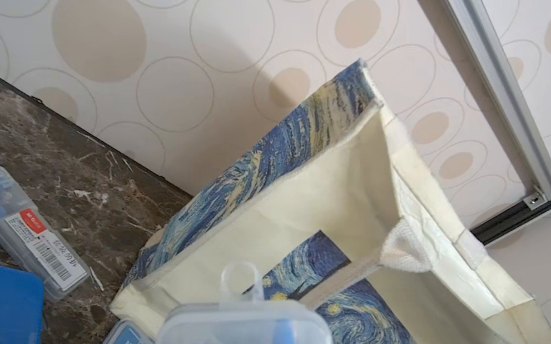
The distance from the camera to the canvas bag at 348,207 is 27.8 cm.
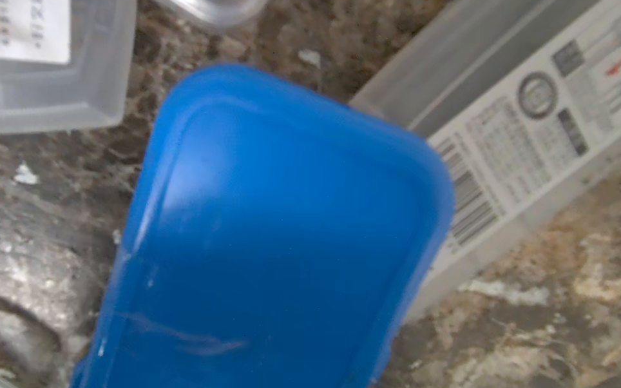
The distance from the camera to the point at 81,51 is 7.1 cm.
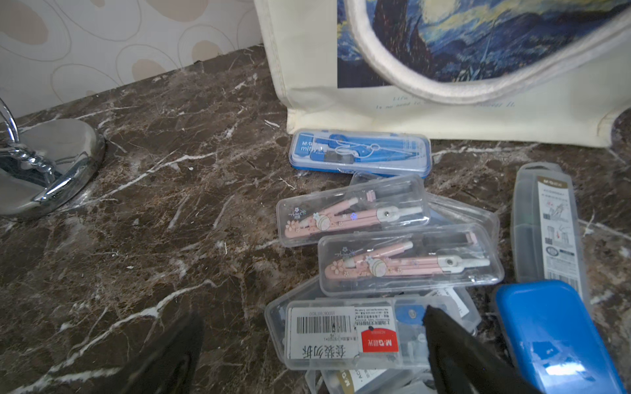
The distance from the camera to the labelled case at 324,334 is 15.5 cm.
